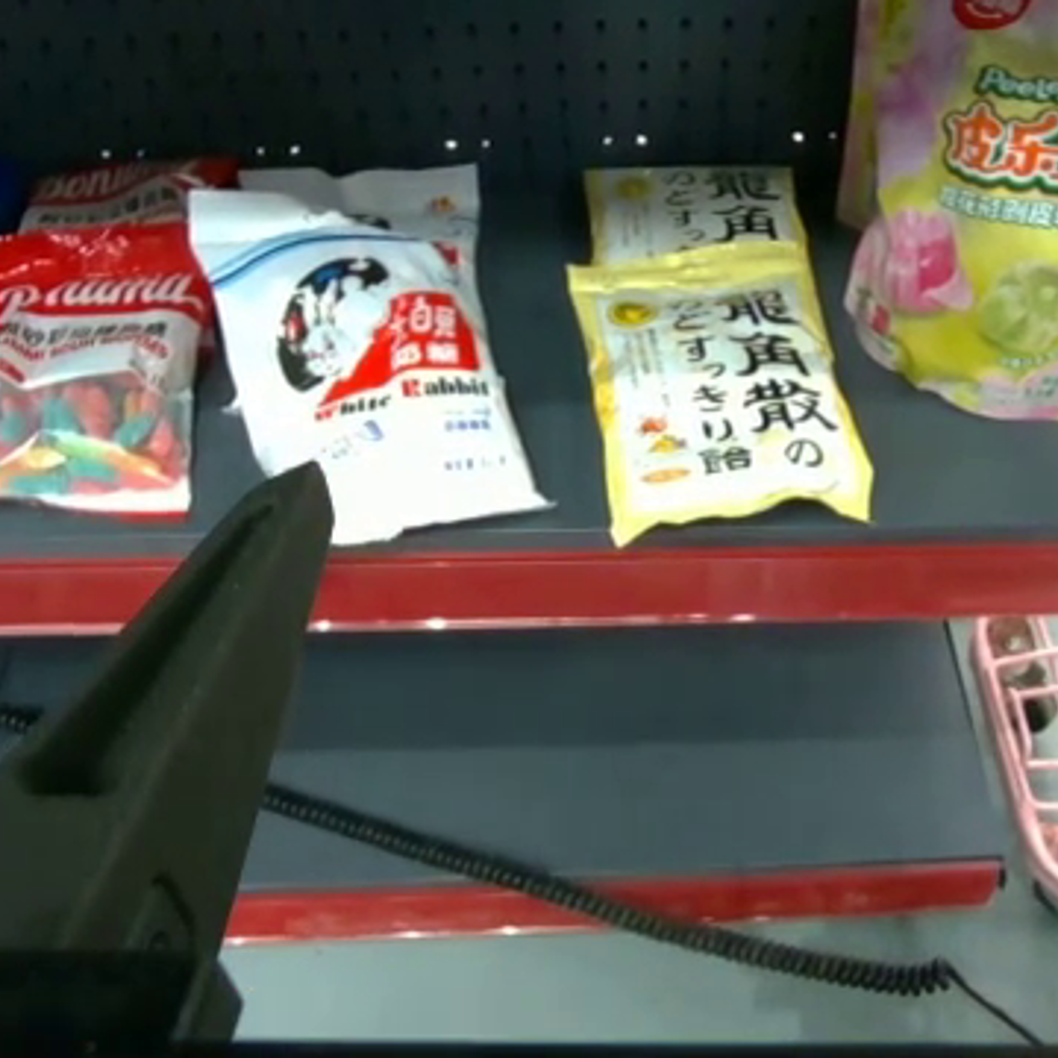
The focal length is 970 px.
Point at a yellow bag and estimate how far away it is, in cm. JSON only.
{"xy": [727, 421], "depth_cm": 46.8}
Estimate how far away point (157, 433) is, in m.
0.465
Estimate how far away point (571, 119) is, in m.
0.584
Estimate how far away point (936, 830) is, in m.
0.748
